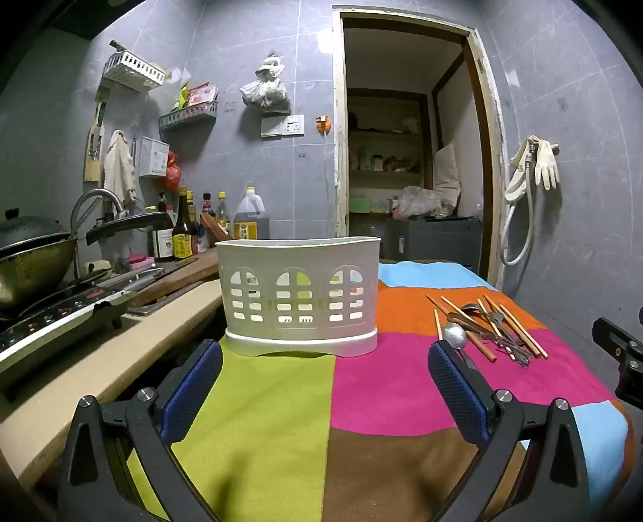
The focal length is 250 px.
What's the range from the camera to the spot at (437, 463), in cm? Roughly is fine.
roughly 12 cm

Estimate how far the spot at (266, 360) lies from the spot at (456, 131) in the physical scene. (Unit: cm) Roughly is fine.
roughly 191 cm

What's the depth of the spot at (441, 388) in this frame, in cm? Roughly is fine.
roughly 9 cm

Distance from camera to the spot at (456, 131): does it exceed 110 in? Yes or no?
no

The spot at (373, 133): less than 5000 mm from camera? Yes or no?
yes

